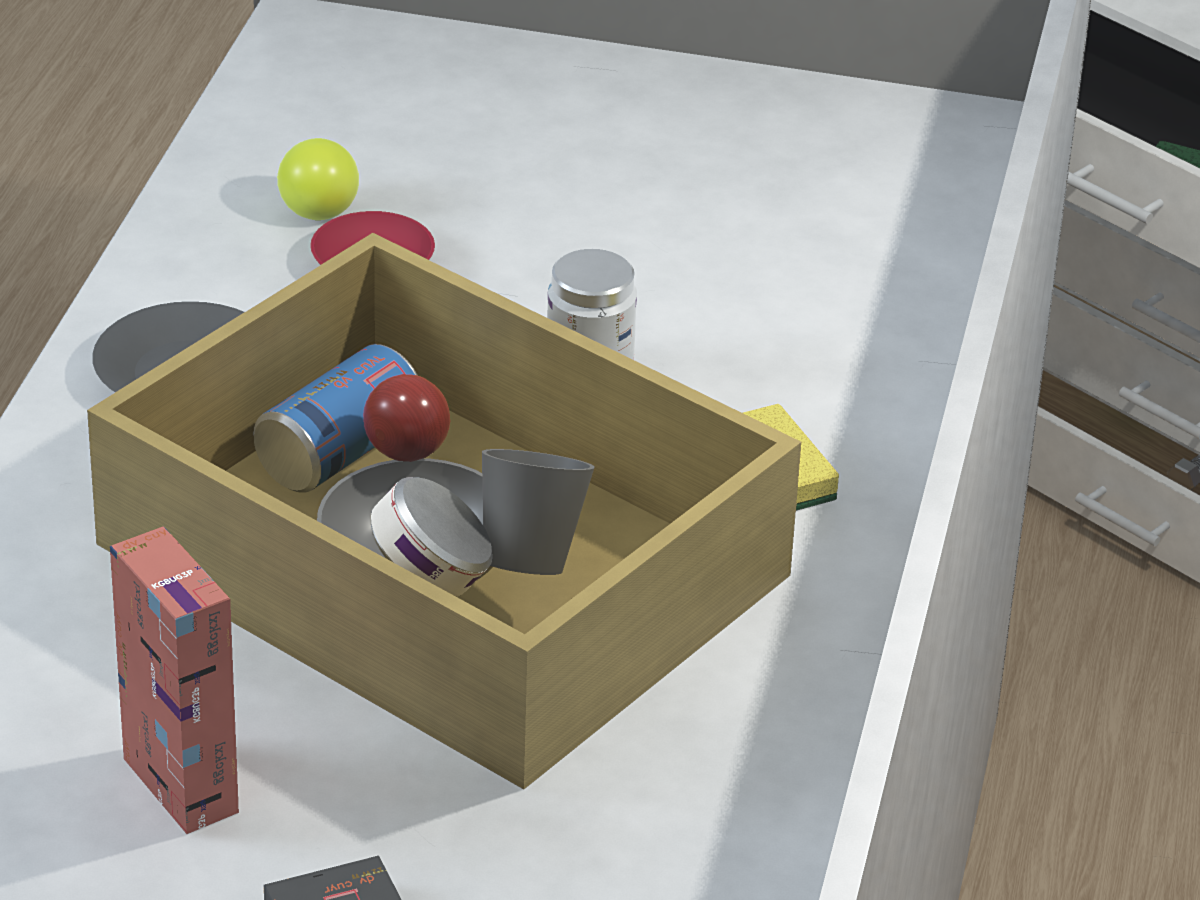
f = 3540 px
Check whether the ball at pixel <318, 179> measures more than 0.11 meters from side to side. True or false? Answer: False
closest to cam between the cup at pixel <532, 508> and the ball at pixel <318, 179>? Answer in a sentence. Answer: I'd say the cup.
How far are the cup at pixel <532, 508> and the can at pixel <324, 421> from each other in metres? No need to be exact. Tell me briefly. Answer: Straight line: 0.2 meters.
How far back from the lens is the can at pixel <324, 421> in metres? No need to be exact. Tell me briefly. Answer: Somewhere near 2.6 meters.
